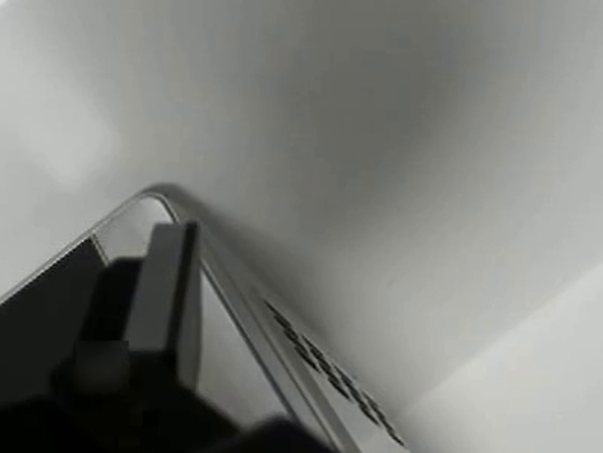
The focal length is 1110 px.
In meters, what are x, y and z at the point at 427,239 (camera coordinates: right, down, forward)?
(0.077, 0.007, 0.688)

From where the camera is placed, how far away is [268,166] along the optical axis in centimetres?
57.2

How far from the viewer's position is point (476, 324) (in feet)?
2.540

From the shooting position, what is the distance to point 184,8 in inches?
18.98

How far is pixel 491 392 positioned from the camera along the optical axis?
0.754 metres

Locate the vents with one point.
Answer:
(325,370)

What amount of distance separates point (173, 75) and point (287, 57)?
0.059 metres

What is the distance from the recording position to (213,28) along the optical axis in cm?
49.7

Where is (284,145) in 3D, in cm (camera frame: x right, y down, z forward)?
(-0.9, -4.2, 56.8)

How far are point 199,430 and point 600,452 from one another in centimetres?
64.6

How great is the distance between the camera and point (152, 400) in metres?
0.113

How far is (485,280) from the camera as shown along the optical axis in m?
0.752

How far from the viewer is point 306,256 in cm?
64.0

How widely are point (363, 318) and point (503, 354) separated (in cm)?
11.2

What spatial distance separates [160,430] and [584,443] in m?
0.648
